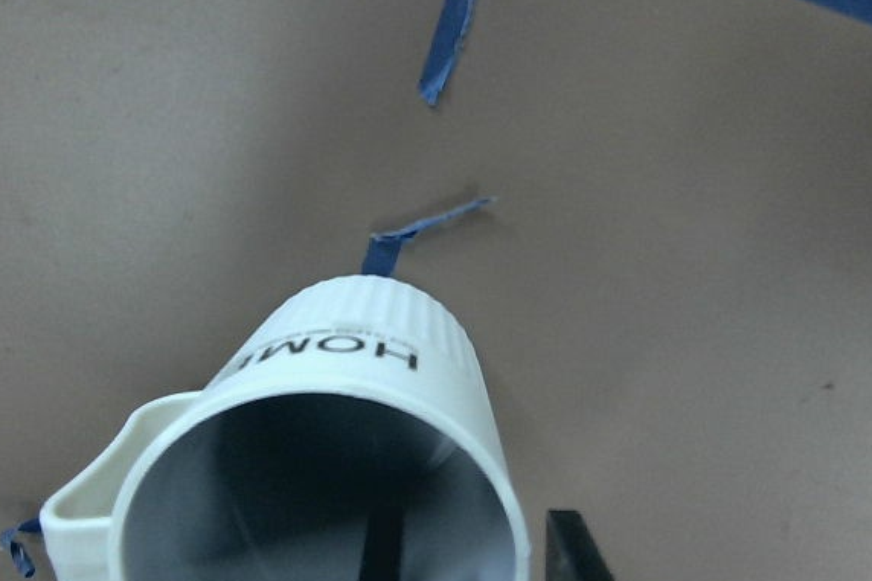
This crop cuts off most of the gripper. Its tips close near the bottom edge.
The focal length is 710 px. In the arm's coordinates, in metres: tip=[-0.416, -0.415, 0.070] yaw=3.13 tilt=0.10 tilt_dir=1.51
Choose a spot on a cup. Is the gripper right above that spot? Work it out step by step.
Cup: at (369, 353)
Going straight down, the gripper lands at: (472, 546)
Offset right in the image ≈ -0.022 m
Offset up in the image ≈ 0.048 m
Image right, in the arm's axes = (cos(yaw), sin(yaw)) = (cos(3.13), sin(3.13)) = (-1.000, 0.012)
Image up, in the arm's axes = (-sin(yaw), cos(yaw)) = (-0.012, -1.000)
Move = offset right × image right + offset up × image up = -0.022 × (-1.000, 0.012) + 0.048 × (-0.012, -1.000) = (0.021, -0.048) m
Goal = tip + move = (-0.416, -0.415) + (0.021, -0.048) = (-0.395, -0.463) m
Distance to move = √(0.021² + (-0.048)²) = 0.052 m
Lined up (within 0.02 m)? 0.052 ≥ 0.02, so no
